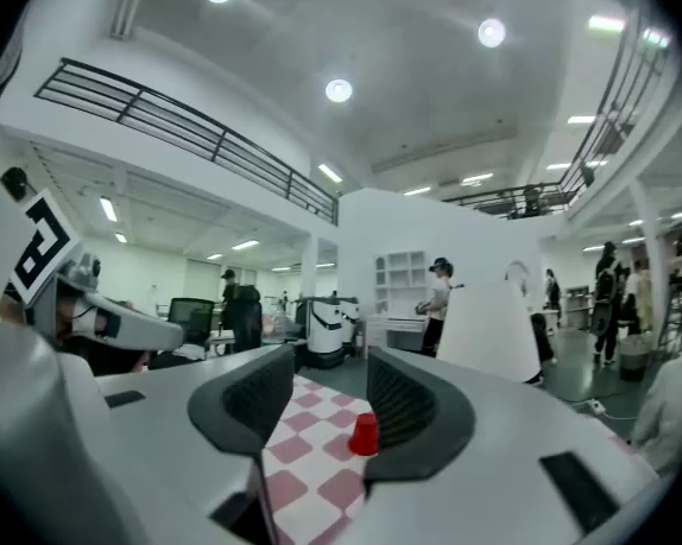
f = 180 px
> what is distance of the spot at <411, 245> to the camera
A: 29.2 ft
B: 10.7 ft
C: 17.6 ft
B: 10.7 ft
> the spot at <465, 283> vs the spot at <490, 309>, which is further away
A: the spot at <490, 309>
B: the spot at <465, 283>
B: the spot at <465, 283>
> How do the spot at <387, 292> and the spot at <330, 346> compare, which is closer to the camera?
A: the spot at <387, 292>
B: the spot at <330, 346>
B: the spot at <330, 346>
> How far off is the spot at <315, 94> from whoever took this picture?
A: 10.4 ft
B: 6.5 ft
A: 10.4 ft
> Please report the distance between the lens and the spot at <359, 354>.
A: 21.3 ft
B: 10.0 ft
B: 10.0 ft
